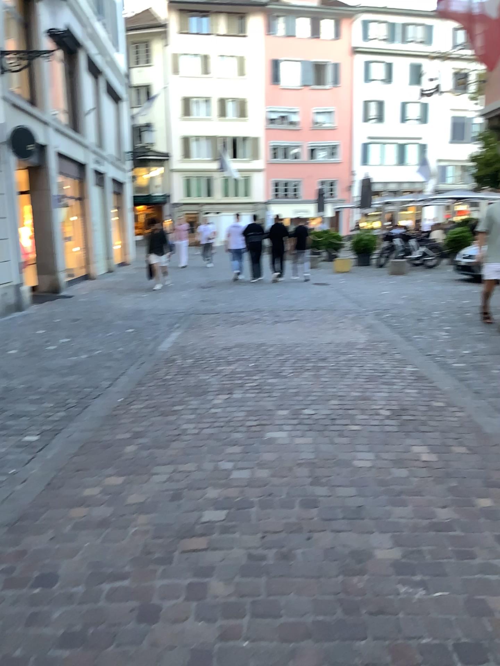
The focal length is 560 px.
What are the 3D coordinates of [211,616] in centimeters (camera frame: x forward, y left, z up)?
(184, 13, -96)

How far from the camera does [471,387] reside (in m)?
4.40

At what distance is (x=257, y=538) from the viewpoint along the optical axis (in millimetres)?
2299

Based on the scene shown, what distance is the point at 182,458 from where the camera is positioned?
10.4ft

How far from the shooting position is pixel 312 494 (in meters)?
2.67

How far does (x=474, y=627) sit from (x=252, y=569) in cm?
77

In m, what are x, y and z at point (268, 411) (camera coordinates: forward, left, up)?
(3.92, -0.14, -0.60)

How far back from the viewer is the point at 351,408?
392 centimetres

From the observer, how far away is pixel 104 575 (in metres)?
2.10

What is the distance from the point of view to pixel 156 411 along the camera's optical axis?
404cm

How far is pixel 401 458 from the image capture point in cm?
307

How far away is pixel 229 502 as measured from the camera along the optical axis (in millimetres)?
2617

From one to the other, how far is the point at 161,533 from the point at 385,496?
3.45ft

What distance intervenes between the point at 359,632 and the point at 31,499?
1.79 m

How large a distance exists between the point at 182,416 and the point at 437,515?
195 cm

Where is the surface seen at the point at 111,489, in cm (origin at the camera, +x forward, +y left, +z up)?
(284, 70, -84)

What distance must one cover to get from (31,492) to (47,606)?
1045mm
